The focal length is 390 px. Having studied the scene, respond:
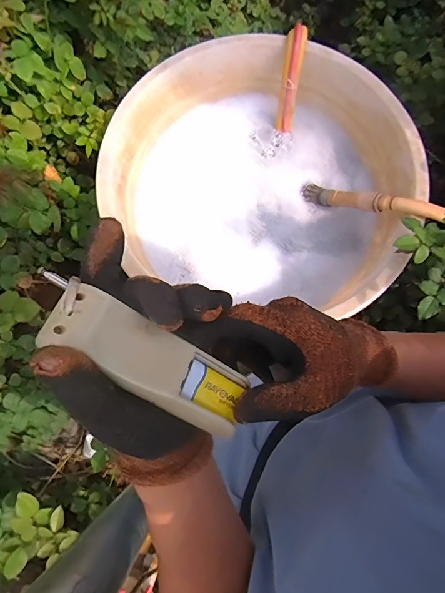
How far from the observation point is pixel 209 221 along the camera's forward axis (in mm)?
1051

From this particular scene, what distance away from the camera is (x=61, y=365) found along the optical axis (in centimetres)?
18.6

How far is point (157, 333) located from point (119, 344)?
0.02 meters

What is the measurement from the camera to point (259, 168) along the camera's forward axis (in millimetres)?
1099

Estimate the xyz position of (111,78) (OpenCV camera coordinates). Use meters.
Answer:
(-0.346, -0.680, 1.229)

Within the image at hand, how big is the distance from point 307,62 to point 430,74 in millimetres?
369

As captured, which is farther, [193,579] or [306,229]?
[306,229]

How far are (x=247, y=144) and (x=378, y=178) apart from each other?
37.1 centimetres

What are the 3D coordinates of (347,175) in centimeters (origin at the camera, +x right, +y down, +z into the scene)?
(34.0, -33.2, 107.4)

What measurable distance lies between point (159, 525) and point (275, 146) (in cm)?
104.1

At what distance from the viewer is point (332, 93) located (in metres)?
1.05

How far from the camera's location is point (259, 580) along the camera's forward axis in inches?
11.42

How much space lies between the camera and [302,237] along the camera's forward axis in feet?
3.42

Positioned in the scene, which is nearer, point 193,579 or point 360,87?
point 193,579

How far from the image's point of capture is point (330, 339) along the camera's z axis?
0.870ft

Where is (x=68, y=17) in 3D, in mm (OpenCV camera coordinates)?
(-378, -686, 966)

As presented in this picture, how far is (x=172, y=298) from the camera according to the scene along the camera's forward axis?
223mm

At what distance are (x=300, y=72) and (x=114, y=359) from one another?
1032 millimetres

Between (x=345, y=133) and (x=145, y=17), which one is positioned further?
(x=145, y=17)

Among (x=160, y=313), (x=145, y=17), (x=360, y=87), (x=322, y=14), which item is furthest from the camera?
(x=322, y=14)

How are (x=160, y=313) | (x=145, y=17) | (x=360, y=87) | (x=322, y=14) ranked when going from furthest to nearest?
(x=322, y=14) → (x=145, y=17) → (x=360, y=87) → (x=160, y=313)

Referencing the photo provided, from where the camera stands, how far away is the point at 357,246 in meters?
1.04

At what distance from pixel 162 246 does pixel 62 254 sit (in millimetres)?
318
